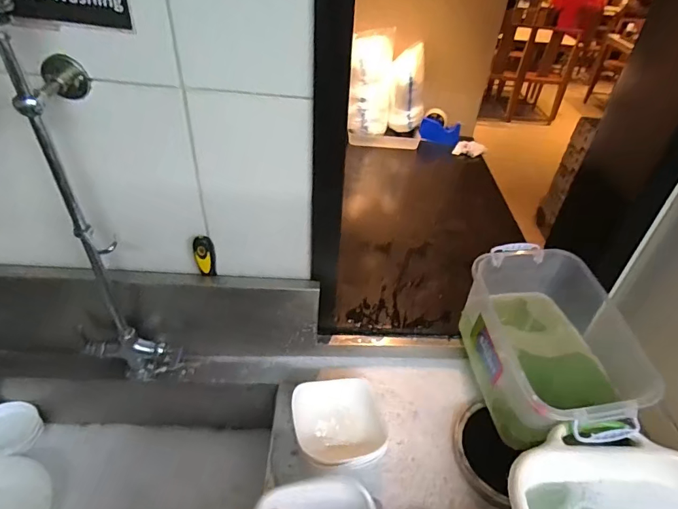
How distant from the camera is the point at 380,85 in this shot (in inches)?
59.19

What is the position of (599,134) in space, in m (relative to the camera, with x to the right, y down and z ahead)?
(0.508, -0.234, 0.801)

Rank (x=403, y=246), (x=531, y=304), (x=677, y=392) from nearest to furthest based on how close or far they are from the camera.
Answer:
1. (x=677, y=392)
2. (x=531, y=304)
3. (x=403, y=246)

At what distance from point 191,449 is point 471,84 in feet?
4.79

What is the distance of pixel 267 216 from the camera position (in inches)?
29.85

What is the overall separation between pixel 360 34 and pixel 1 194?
1.11 m

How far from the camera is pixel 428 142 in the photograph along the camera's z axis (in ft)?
5.54

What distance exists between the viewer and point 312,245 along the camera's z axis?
2.562 feet

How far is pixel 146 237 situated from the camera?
0.77 m

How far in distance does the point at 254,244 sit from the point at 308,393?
279mm

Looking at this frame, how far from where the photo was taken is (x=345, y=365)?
0.90m

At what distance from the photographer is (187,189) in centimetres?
72.0

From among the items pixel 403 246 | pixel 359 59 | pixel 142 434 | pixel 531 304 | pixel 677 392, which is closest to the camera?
pixel 677 392

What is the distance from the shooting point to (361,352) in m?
0.91

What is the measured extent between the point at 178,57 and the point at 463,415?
0.75 meters

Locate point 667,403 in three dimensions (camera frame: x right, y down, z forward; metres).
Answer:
(0.564, 0.255, 0.697)

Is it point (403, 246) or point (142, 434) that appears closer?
point (142, 434)

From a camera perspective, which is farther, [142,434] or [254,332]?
[142,434]

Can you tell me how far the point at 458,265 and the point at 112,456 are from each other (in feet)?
2.86

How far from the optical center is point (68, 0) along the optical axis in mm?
556

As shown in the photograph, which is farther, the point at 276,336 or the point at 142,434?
the point at 142,434

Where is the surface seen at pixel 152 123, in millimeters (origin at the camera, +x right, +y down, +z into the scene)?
(-272, -193, 657)

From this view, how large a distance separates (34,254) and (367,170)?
112.5 cm
